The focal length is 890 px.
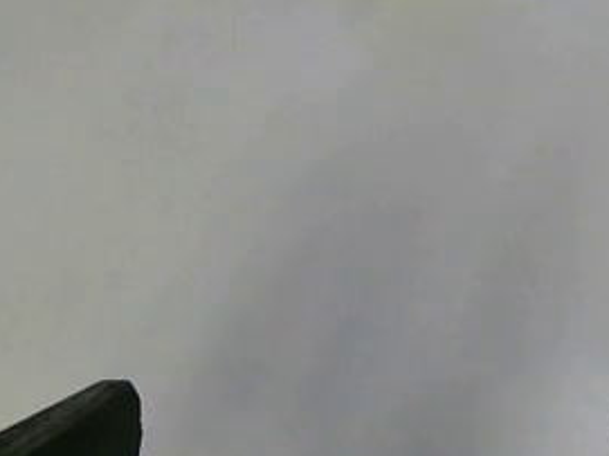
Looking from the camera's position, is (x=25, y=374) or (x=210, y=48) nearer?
(x=25, y=374)

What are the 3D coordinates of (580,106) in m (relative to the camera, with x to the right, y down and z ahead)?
(0.137, -0.060, 0.433)

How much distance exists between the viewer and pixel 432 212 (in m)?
0.41

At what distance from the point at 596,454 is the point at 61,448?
1.027 feet

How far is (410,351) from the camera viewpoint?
1.257ft

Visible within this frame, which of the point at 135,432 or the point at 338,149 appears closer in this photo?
the point at 135,432

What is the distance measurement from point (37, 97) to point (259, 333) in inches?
5.46

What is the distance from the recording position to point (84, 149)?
394 millimetres

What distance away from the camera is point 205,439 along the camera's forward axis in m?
0.36

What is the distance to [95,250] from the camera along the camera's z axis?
380 millimetres

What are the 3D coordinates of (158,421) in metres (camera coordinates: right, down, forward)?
(-0.059, 0.079, 0.361)

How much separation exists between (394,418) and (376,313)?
0.05 m

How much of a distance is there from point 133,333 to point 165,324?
1.3cm

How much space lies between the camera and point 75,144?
0.39 metres

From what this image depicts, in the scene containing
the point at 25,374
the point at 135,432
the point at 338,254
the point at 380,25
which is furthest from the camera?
the point at 380,25

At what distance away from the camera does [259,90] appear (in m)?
0.41

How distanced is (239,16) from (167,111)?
0.191ft

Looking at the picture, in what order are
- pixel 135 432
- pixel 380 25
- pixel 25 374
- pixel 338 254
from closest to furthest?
pixel 135 432 < pixel 25 374 < pixel 338 254 < pixel 380 25

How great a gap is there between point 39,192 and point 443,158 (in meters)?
0.18

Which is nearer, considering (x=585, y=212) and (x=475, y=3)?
(x=585, y=212)

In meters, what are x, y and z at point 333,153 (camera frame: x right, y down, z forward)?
(0.014, -0.033, 0.408)

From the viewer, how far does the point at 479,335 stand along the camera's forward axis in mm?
389

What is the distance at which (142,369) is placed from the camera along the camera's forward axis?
36.7 cm
